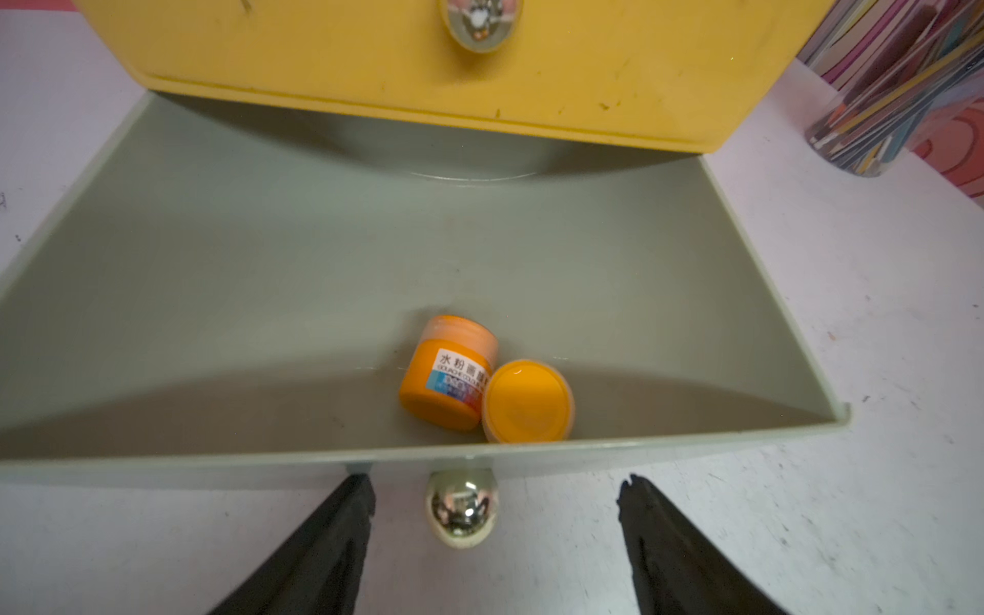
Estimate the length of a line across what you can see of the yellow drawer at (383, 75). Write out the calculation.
True size ~ 21.1 cm
Opposite edges: (133, 75), (778, 75)
Size in pixels = 778 - 133 = 645 px
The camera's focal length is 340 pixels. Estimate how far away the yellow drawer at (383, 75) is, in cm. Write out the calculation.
Distance from the camera = focal length * true size / size in pixels = 340 * 21.1 / 645 = 11.1 cm
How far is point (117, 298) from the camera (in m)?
0.092
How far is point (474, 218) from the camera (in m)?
0.188
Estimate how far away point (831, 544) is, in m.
0.169
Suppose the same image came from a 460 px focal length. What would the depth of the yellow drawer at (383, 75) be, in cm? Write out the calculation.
Distance from the camera = focal length * true size / size in pixels = 460 * 21.1 / 645 = 15.0 cm
